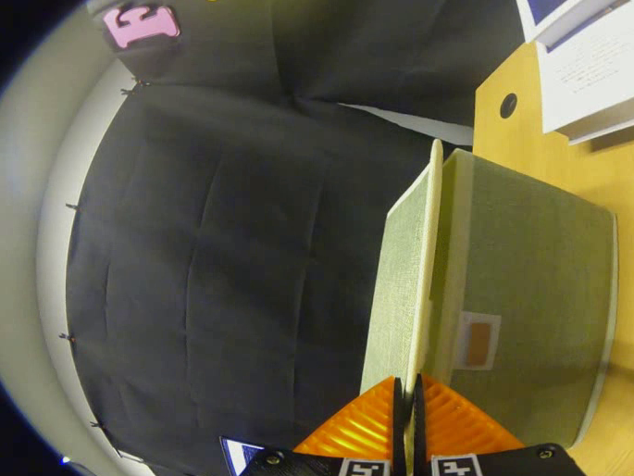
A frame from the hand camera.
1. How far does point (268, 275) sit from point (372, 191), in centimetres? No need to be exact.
45
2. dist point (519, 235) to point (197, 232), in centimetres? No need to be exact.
100
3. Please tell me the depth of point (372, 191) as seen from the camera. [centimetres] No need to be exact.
95
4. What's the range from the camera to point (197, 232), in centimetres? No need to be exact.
100
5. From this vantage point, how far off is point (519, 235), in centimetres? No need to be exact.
16
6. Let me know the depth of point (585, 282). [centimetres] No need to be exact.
16
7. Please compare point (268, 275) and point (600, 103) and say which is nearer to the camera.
point (600, 103)
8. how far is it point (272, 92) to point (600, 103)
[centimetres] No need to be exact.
104
